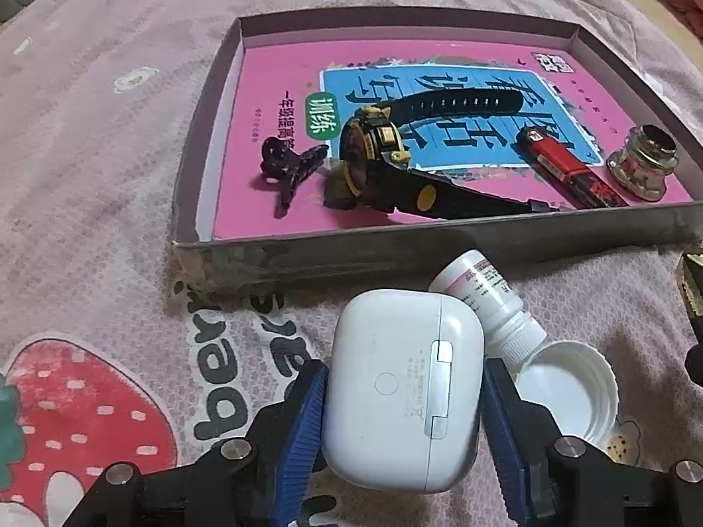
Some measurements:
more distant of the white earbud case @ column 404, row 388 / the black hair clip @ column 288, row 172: The black hair clip.
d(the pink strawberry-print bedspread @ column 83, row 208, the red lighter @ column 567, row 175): 0.266 m.
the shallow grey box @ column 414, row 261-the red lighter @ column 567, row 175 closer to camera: The shallow grey box.
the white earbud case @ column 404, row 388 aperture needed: 0.041 m.
